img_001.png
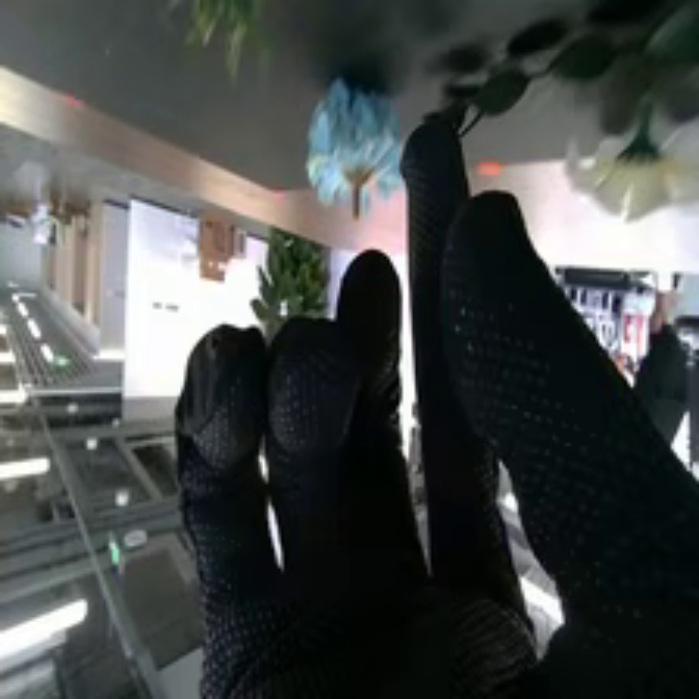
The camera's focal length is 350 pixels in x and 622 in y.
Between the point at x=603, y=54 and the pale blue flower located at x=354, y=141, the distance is 87 mm.
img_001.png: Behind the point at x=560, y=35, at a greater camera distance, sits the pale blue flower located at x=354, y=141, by 35 mm.
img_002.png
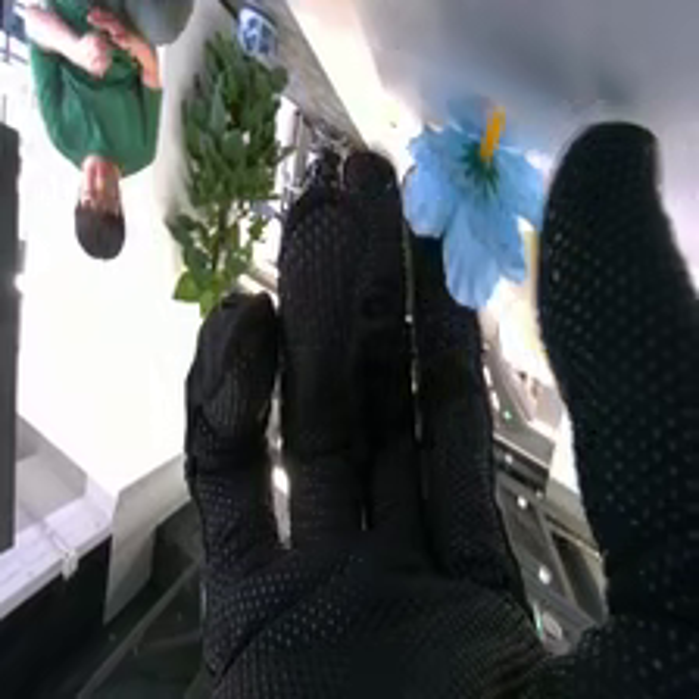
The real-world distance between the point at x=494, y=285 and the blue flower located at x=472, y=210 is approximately 15 mm.
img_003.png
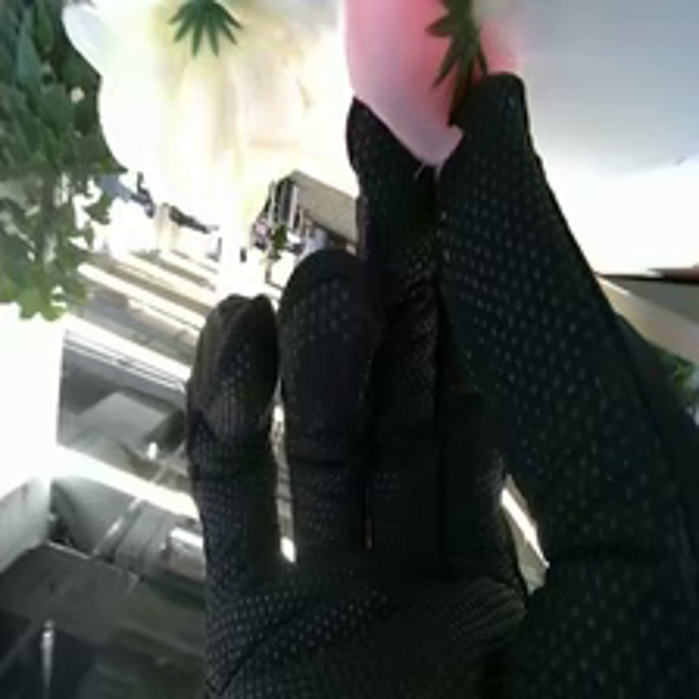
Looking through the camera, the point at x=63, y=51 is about 2178 mm away.
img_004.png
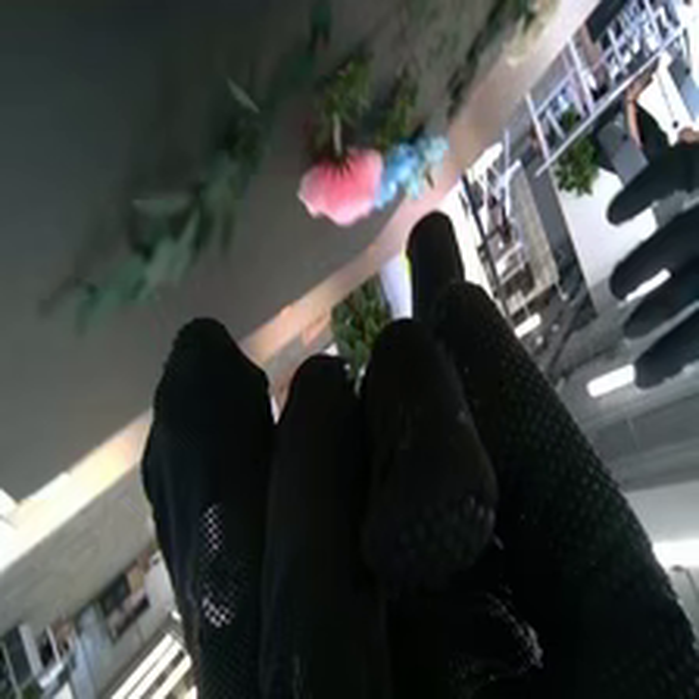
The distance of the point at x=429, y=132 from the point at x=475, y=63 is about 57 mm.
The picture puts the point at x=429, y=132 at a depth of 364 mm.
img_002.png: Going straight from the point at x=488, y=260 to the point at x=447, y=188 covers 18 mm.
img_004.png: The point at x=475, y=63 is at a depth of 327 mm.
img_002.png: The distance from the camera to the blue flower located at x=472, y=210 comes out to 110 mm.
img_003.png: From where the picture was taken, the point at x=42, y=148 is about 2194 mm away.
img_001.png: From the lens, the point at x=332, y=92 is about 151 mm away.
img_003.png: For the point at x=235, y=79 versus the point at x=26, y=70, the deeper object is the point at x=26, y=70.
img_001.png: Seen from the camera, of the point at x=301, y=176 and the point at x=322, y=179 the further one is the point at x=301, y=176.
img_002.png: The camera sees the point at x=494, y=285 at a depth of 109 mm.
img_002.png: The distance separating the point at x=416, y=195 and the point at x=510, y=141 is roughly 32 mm.
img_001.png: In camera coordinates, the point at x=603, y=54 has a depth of 114 mm.
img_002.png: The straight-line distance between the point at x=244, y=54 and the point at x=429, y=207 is 2946 mm.
